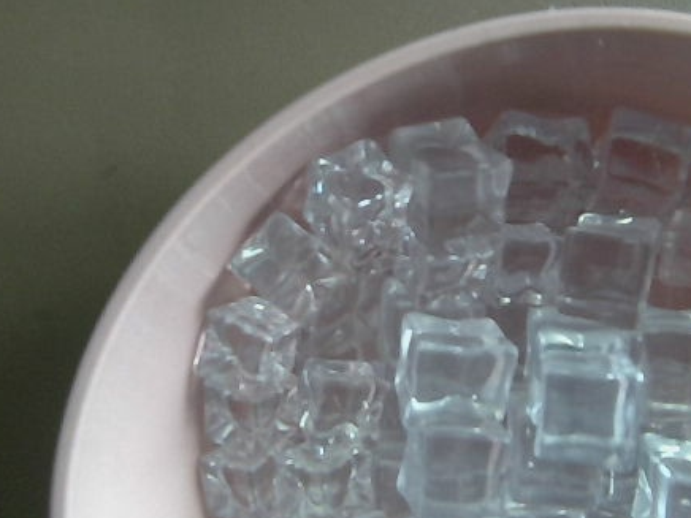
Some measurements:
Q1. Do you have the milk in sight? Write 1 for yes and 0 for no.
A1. 0

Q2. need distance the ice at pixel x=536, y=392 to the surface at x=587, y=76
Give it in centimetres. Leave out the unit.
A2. 7.2

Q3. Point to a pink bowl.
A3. x=157, y=407

